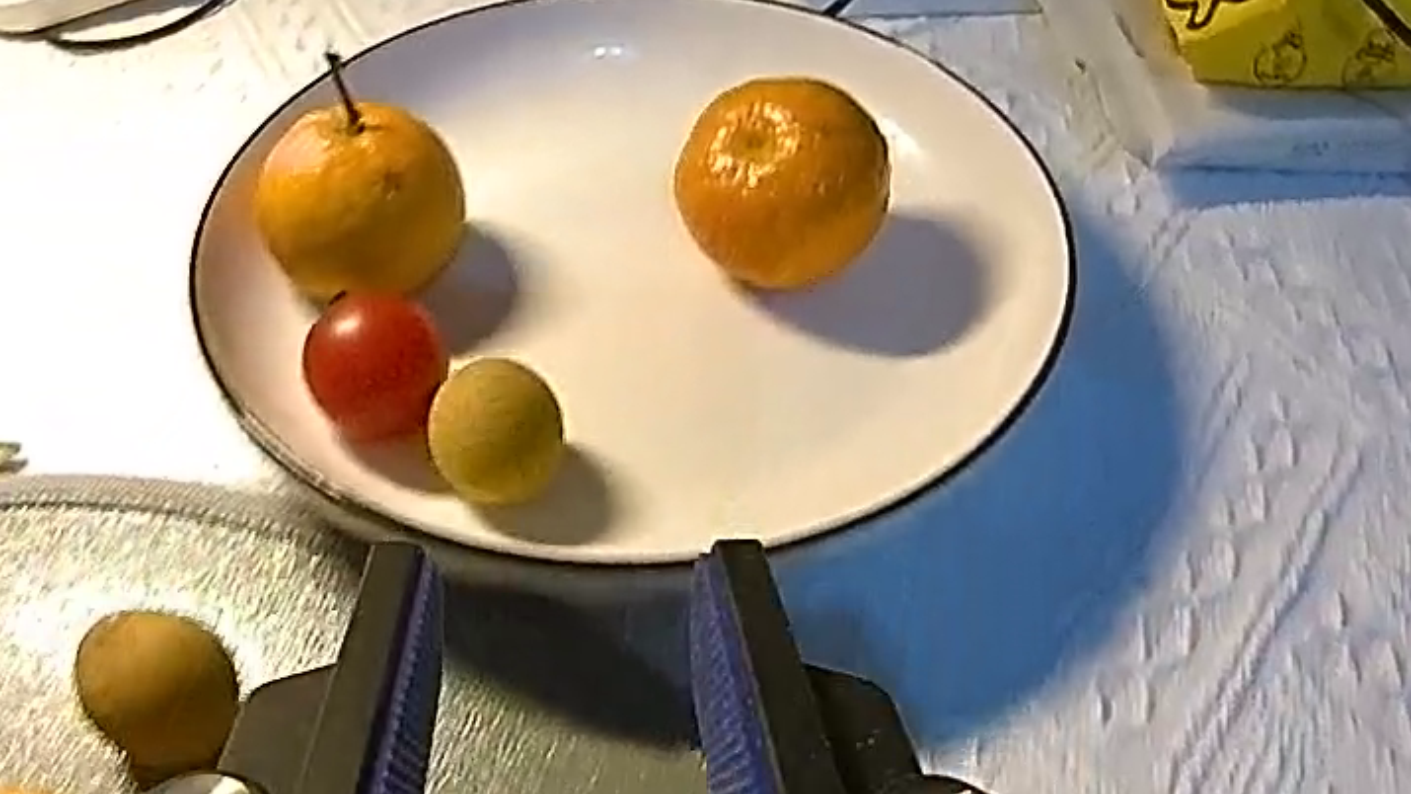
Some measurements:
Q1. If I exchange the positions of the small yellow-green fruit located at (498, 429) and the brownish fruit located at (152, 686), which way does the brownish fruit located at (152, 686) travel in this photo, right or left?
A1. Right.

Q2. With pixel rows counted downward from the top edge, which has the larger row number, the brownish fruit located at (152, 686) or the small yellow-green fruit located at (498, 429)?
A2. The brownish fruit.

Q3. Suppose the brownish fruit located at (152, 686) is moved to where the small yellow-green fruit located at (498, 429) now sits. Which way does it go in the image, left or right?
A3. Right.

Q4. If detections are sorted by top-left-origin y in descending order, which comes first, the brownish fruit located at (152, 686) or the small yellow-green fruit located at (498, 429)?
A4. The brownish fruit.

